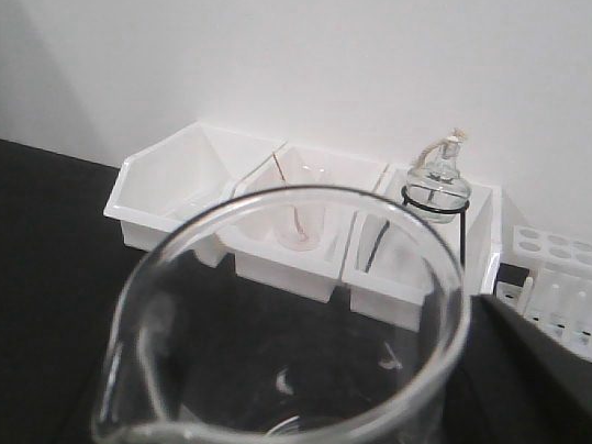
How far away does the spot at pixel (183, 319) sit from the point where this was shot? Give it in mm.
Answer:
Around 121 millimeters
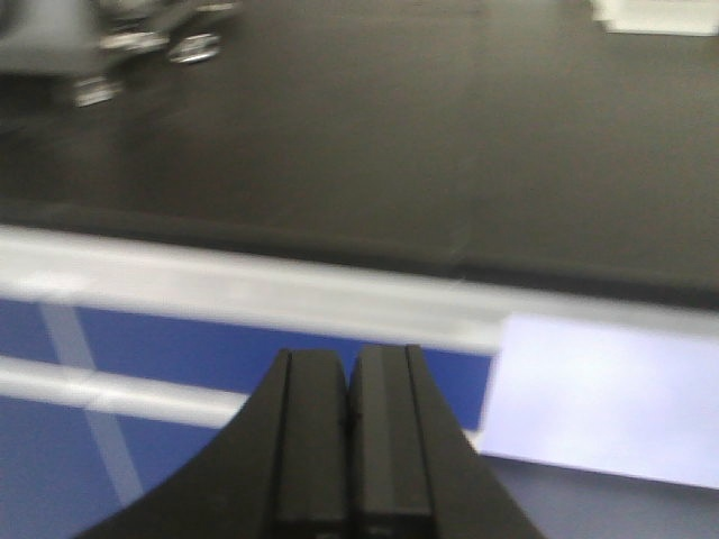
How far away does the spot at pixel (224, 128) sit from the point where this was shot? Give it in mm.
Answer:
Around 513 millimeters
